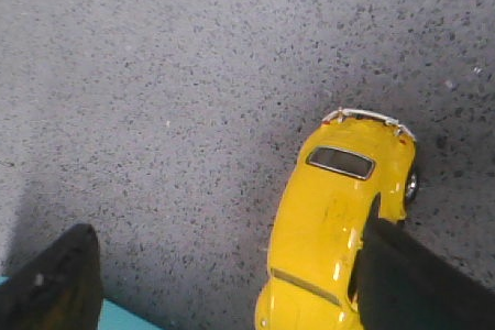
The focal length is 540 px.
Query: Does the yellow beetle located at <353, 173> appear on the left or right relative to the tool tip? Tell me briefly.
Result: Relative to the end effector, the yellow beetle located at <353, 173> falls on the right.
